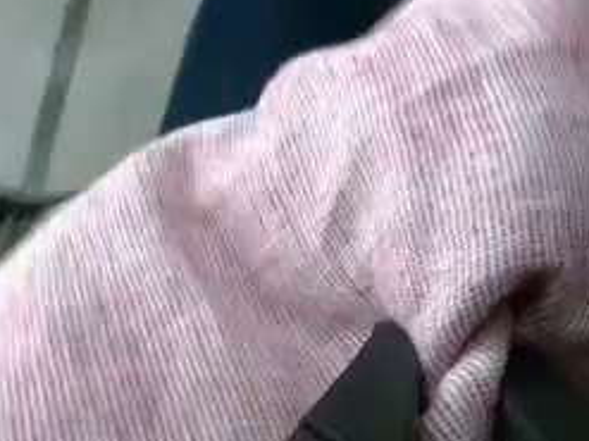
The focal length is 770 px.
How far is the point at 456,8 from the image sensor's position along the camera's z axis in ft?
0.38

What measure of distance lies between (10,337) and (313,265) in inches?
1.66

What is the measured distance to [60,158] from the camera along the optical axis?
1771mm

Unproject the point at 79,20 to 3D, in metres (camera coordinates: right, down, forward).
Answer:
(-0.487, -0.460, 1.854)

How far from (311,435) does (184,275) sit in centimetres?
4.3

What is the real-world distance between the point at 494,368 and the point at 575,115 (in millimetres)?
35

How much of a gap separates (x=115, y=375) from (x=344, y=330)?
31 mm

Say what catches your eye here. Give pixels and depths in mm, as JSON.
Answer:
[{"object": "light pink cloth", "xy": [451, 370], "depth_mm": 84}]

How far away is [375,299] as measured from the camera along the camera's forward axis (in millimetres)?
101

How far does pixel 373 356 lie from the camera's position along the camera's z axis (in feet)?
0.31

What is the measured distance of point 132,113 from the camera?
1.69m

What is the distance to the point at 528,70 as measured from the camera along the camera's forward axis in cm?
10.1

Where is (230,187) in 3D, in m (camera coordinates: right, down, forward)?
(-0.009, -0.005, 0.119)

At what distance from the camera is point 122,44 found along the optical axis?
69.16 inches

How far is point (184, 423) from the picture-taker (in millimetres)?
102
